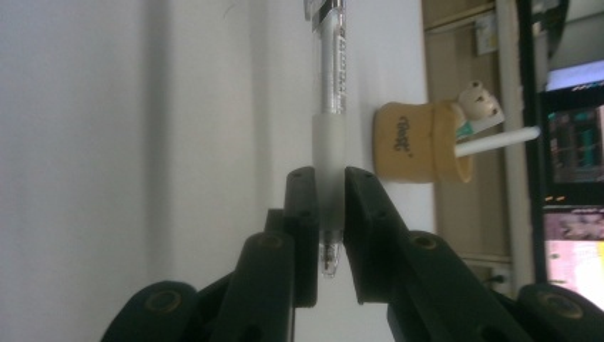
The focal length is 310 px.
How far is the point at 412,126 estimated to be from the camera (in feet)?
0.92

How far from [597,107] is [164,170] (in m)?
1.82

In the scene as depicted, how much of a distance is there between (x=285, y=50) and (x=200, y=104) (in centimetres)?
8.3

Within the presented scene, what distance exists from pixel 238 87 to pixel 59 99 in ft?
0.28

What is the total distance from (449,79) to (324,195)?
1745 millimetres

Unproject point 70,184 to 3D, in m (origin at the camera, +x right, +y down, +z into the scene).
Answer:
(-0.080, 0.004, 0.107)

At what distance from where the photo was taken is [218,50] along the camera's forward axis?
0.16 meters

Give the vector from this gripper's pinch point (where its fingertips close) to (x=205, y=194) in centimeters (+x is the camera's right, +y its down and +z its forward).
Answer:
(-5.5, 0.3, 3.8)

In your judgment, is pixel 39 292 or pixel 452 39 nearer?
pixel 39 292

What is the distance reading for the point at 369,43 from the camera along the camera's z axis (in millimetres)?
316

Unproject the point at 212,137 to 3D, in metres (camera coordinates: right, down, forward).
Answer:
(-0.044, -0.017, 0.156)

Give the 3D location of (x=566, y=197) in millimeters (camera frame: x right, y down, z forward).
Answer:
(1209, 115, 1396)

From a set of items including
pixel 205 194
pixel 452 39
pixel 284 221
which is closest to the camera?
pixel 284 221

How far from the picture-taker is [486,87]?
1.47 m

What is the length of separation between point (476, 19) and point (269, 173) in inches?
67.36

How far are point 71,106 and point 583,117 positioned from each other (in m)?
1.84

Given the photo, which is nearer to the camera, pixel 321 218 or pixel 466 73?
pixel 321 218

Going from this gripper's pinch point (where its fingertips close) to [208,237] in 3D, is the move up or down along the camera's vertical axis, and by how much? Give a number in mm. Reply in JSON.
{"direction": "down", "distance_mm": 24}

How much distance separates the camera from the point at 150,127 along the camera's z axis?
0.428 ft

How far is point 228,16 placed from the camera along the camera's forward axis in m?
0.17

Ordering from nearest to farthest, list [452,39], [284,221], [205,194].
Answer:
[284,221] < [205,194] < [452,39]

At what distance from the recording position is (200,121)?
0.493 ft

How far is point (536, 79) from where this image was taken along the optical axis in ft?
3.33

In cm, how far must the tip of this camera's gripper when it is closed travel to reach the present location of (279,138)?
9.2

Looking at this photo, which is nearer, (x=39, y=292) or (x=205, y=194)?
(x=39, y=292)

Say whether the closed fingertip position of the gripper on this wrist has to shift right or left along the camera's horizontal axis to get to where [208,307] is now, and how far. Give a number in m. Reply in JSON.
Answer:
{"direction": "left", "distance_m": 0.027}

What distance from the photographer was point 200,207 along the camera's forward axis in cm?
14.8
